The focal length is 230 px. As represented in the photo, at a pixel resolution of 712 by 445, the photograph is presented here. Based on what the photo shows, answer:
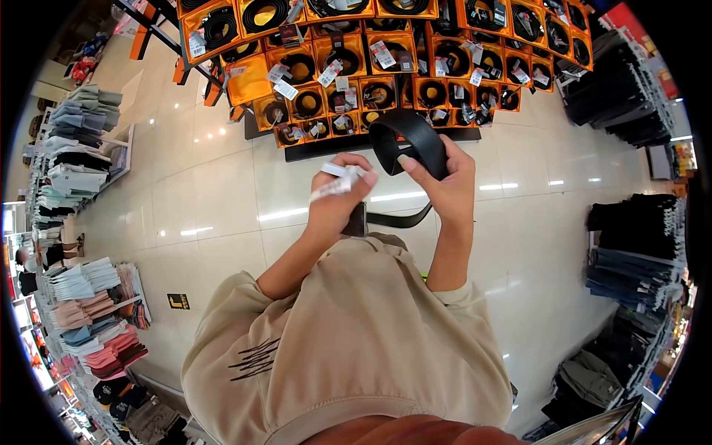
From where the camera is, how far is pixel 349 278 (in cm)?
41.6

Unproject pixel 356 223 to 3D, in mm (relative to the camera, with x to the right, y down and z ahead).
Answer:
(4, -6, 290)

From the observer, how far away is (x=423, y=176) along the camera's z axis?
0.814ft

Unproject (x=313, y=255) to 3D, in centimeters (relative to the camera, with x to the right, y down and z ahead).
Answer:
(-5.7, 4.0, 32.7)

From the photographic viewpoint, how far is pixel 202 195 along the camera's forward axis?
5.108 feet

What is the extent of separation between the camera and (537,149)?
1.38 m

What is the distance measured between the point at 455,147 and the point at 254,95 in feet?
2.29

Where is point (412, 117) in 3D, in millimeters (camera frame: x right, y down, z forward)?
(67, -125, 233)

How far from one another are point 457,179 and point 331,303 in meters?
0.23

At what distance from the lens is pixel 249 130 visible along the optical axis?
144.8 cm

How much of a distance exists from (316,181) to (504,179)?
1.74 metres

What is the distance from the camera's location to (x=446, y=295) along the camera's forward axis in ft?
1.23

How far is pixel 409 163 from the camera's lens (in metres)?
0.24

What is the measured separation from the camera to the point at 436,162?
0.802 ft

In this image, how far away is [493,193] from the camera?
153.7cm
